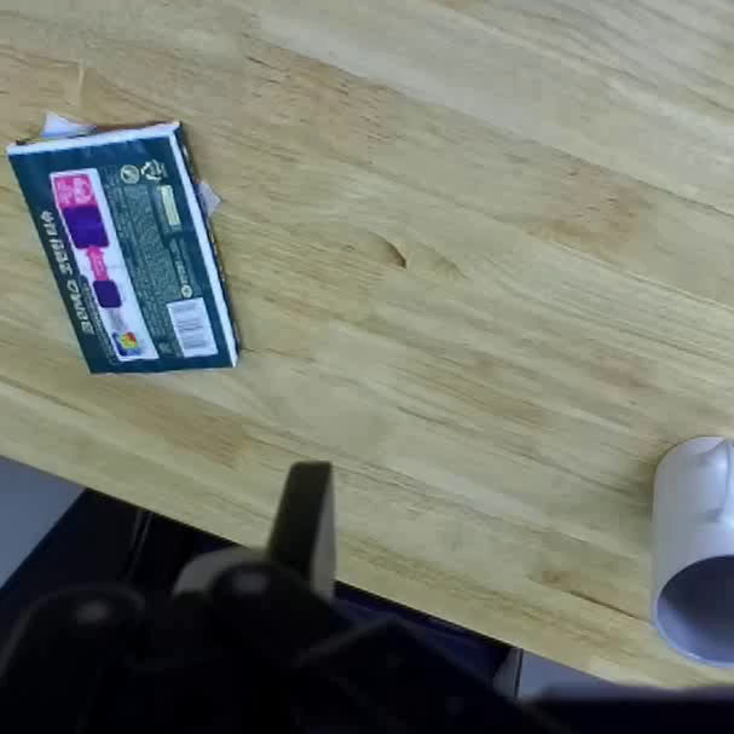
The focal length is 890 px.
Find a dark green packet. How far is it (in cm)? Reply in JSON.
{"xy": [122, 254], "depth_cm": 56.1}
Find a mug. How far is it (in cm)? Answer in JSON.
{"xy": [703, 508], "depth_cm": 50.7}
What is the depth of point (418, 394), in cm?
60.7
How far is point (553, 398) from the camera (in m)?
0.588
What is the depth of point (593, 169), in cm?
51.0
